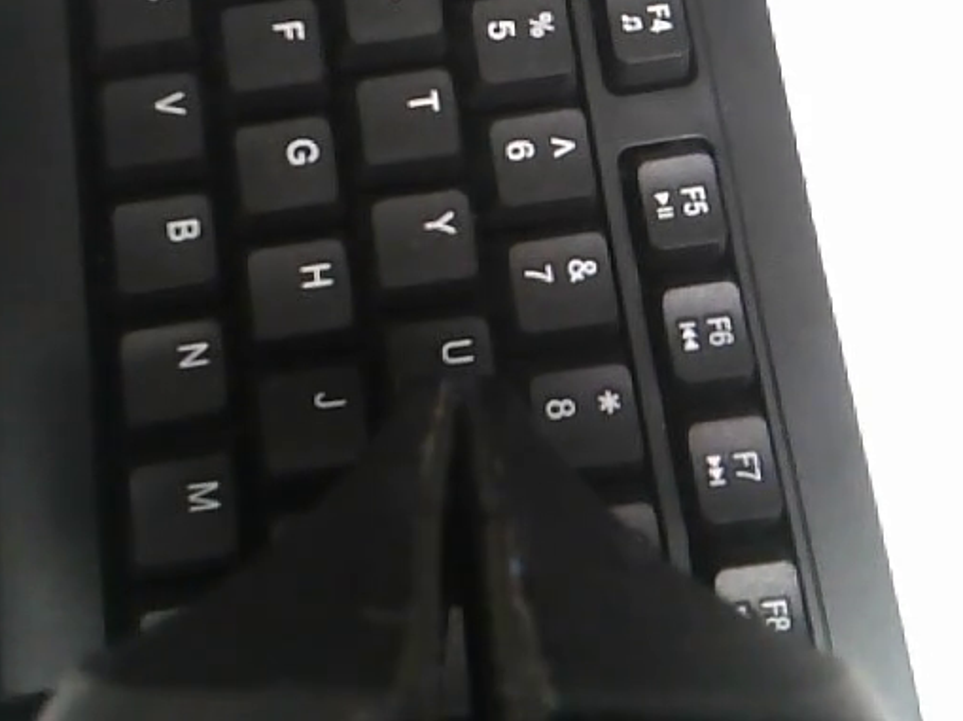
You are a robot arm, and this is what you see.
What lateral and vertical jog brings the TCP onto the line toward the keyboard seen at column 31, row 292?
[A] left 62 mm and up 17 mm
[B] right 62 mm and up 17 mm
Answer: A
The keyboard — how far ahead of the fingertips along the approach axis?
[A] 26 mm
[B] 13 mm
Answer: A
